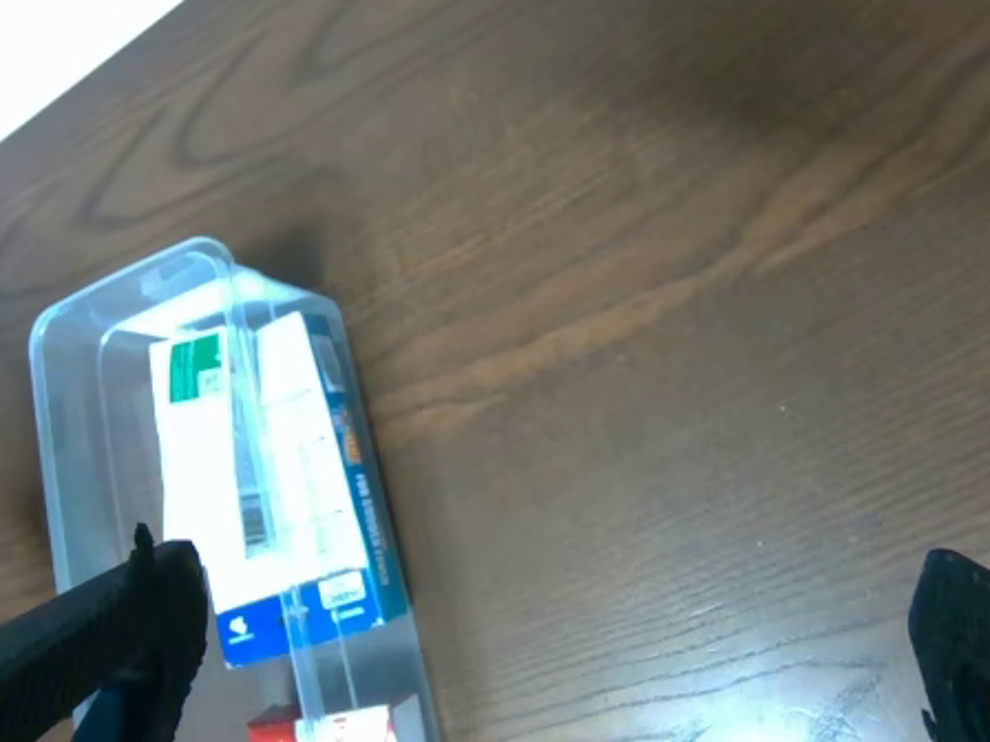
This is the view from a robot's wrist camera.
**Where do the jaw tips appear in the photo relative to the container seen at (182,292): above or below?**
below

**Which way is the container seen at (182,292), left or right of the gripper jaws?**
left

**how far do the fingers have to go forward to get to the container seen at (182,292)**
27.9 centimeters

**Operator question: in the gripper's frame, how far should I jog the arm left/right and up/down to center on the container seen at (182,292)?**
19.9 centimeters to the left, then 6.1 centimeters down

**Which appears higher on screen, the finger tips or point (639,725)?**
the finger tips

